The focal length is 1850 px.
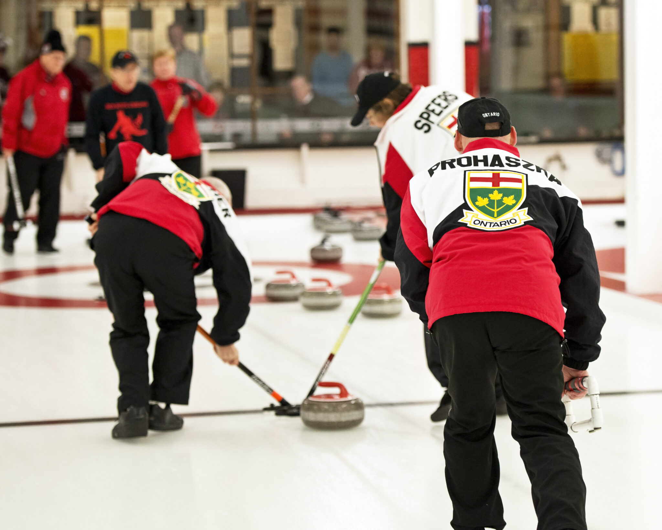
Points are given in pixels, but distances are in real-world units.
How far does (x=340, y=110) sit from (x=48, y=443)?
21.8 metres

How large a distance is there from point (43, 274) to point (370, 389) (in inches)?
275

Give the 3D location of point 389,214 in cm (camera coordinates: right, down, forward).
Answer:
(20, -18, 646)

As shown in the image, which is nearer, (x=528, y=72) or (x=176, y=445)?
(x=176, y=445)

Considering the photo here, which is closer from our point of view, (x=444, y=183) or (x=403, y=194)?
(x=444, y=183)

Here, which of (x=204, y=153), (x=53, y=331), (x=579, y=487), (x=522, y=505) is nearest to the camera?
(x=579, y=487)

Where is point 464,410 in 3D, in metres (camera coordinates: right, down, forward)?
(0.29, 0.32, 4.06)

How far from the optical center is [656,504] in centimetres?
496

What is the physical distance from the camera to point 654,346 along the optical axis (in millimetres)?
9023

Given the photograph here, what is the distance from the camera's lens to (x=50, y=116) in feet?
51.3

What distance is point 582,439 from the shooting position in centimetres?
613

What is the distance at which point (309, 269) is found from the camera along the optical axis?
1459 cm

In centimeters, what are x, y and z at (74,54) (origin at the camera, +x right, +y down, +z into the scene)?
(-368, -301, 2648)

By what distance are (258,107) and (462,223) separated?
2361 cm

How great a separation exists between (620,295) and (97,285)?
3.99 meters

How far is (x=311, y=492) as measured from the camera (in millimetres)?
5238

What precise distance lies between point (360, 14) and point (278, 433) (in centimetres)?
2195

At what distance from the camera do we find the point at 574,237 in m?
4.20

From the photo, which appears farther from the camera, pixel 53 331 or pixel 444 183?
pixel 53 331

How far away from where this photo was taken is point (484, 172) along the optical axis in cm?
408

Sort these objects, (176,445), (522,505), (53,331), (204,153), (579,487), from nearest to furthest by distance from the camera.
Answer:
(579,487)
(522,505)
(176,445)
(53,331)
(204,153)

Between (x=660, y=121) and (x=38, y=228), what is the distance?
734cm

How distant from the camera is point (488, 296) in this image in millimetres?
3920
